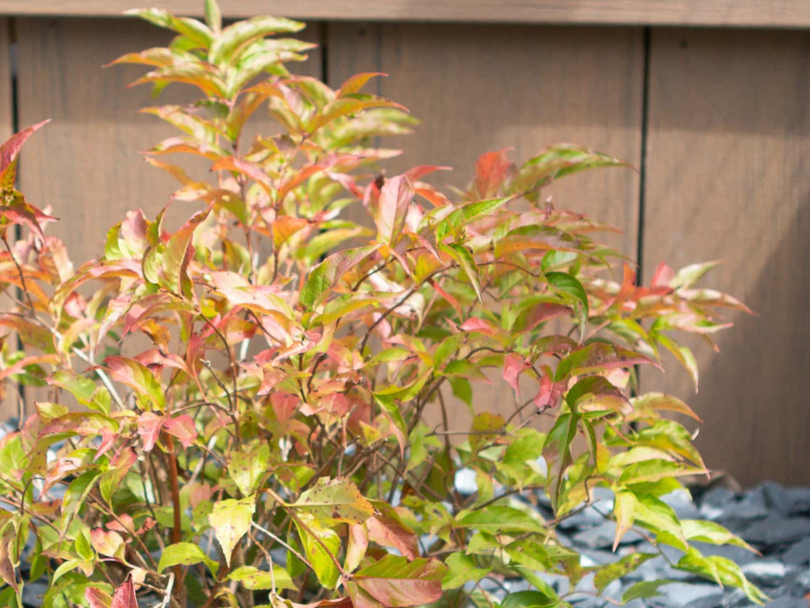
What depth does the camera see the vertical wood plank @ column 765, row 232 at? Round it.
Answer: 1.6m
